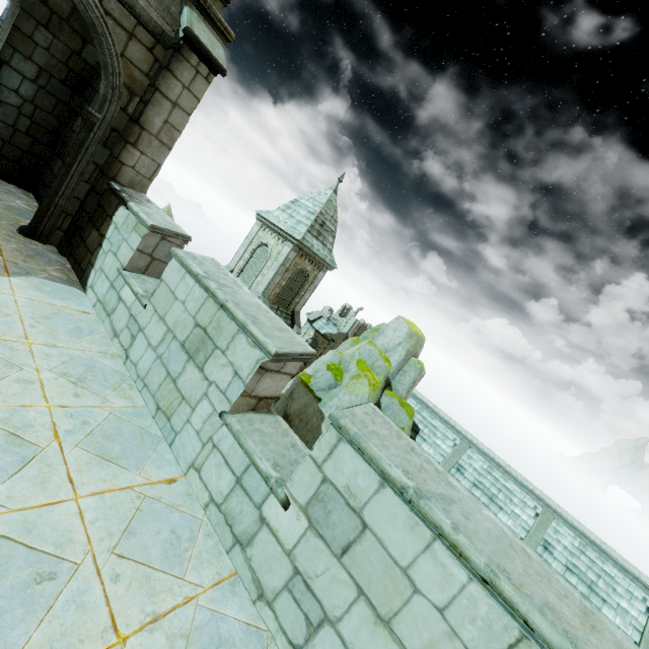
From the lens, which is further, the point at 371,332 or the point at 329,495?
the point at 371,332

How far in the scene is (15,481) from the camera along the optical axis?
239cm

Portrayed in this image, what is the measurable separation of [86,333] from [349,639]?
459 cm

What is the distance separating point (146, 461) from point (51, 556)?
1113 mm

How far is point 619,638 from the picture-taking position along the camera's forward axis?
199 cm

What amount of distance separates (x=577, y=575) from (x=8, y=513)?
26.7m

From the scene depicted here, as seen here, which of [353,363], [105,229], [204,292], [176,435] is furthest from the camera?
[353,363]

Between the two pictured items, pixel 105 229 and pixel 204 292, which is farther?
pixel 105 229

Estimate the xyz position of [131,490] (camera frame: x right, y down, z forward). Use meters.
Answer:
(-1.72, 1.47, 2.88)

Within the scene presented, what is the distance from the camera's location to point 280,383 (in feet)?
11.8

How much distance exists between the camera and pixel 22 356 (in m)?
3.44

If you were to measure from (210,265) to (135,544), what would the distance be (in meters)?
3.20

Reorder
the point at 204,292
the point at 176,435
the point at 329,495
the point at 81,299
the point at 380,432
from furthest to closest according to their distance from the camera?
1. the point at 81,299
2. the point at 204,292
3. the point at 176,435
4. the point at 380,432
5. the point at 329,495

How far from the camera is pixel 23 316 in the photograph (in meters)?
3.98

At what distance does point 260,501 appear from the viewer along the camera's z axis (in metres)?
2.87

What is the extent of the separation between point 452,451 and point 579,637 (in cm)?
2400

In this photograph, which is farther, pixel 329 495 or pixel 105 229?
pixel 105 229

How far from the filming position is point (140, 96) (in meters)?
5.82

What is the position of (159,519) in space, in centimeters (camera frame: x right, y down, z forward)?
(-143, 169, 281)

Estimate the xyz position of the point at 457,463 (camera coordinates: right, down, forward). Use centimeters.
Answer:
(939, 982, 2286)

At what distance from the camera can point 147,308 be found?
4.39m

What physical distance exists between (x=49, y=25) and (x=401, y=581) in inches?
438

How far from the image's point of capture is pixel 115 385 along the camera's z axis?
3.91 m
